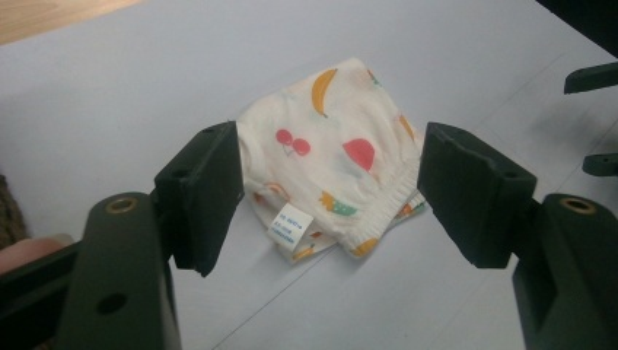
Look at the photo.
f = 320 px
greater camera distance (pixel <494, 41>, pixel <353, 315>):
pixel <494, 41>
the cloth distance to camera:
25.9 centimeters
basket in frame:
false
